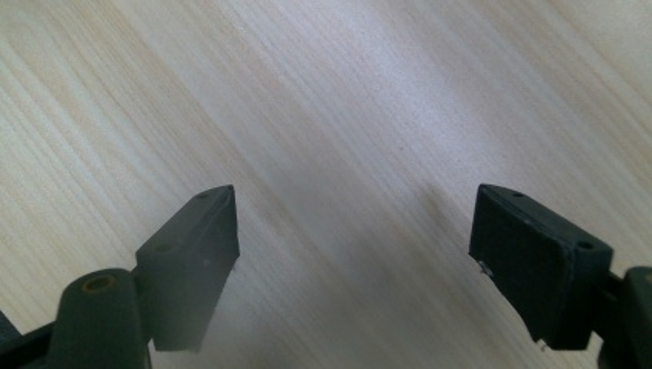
Question: From the viewpoint of this shot, is pixel x=602, y=134 under 6.6 cm away? Format: JSON
Answer: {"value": false}

Question: How much distance separates the camera from pixel x=22, y=229 in cm? Format: JSON
Answer: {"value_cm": 12.9}

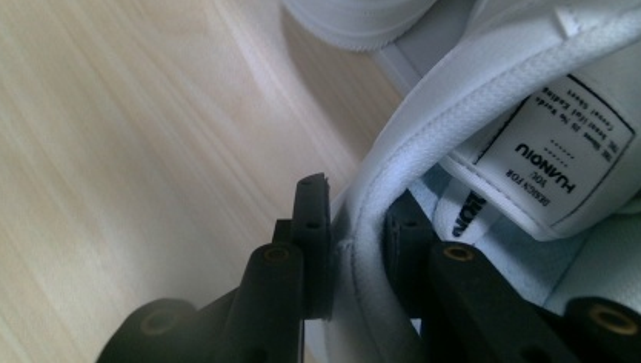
Question: From the viewpoint of this shot, is pixel x=297, y=262 under 3 cm away? Format: JSON
Answer: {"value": false}

Question: How much distance separates the camera from pixel x=437, y=123 in cm? Format: JSON
Answer: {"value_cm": 7.3}

